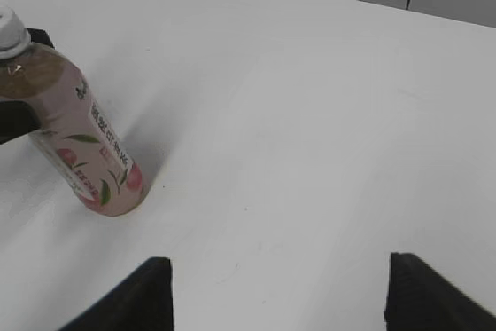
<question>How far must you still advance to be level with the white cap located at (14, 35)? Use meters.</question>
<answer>~0.206 m</answer>
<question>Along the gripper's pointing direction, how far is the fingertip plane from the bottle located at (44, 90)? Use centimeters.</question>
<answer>~21.9 cm</answer>
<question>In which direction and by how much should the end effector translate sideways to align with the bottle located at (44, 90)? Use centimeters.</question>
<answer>left 16.4 cm</answer>
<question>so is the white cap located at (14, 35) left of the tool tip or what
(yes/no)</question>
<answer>yes</answer>
